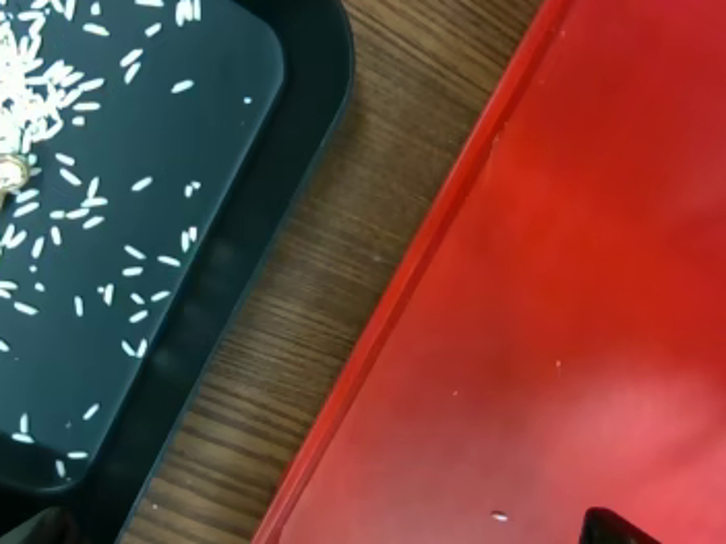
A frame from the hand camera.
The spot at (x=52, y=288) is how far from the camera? Around 7.7 in.
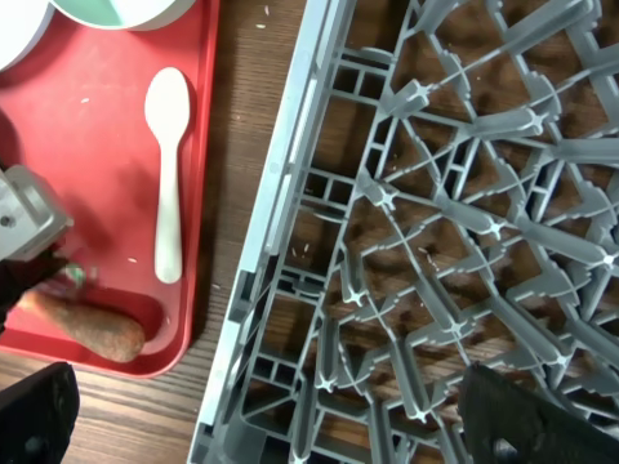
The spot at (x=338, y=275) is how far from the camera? Around 12.1 in.
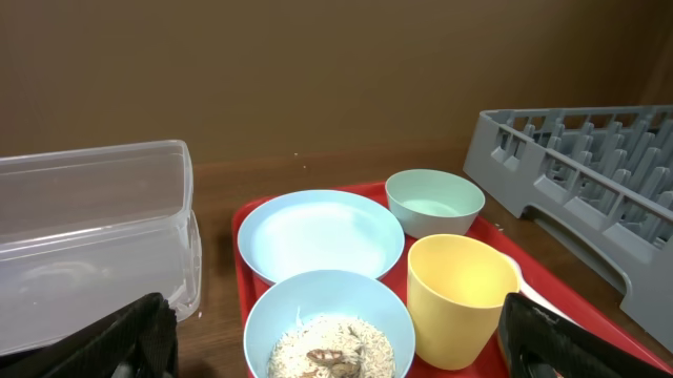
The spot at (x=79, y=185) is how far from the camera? Around 14.9 in.
